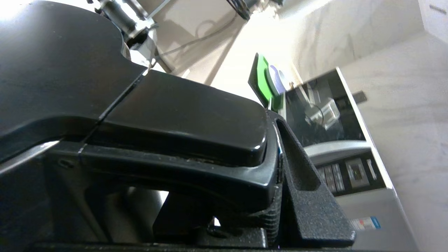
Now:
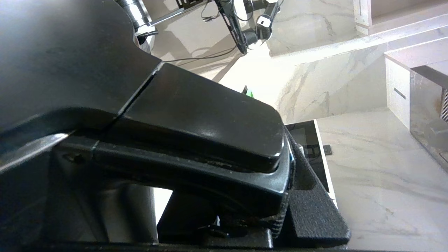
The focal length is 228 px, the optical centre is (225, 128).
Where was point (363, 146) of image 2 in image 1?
[402, 83]
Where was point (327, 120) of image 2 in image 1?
[355, 65]
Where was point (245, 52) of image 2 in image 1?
[247, 18]
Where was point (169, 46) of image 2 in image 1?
[172, 34]
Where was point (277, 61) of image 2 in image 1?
[286, 19]
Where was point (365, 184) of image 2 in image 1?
[411, 123]
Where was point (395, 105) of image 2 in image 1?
[435, 25]
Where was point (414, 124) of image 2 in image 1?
out of view
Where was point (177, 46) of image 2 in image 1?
[179, 32]
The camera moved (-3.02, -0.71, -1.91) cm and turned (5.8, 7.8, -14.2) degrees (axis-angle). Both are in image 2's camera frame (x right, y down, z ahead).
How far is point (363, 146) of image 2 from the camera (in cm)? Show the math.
Match in image 1: (402, 83)
Lens distortion: small
Corrected for the turn = (402, 83) rotated by (-5.8, -7.8, 14.2) degrees = (358, 146)
Shift in x = 358 − 363 = -5 px, too small to triangulate
Depth by eye ≈ 115.8 cm
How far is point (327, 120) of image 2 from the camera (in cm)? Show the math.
Match in image 1: (355, 65)
Lens distortion: small
Corrected for the turn = (355, 65) rotated by (-5.8, -7.8, 14.2) degrees = (323, 120)
Shift in x = 323 − 327 = -4 px, too small to triangulate
Depth by eye ≈ 146.8 cm
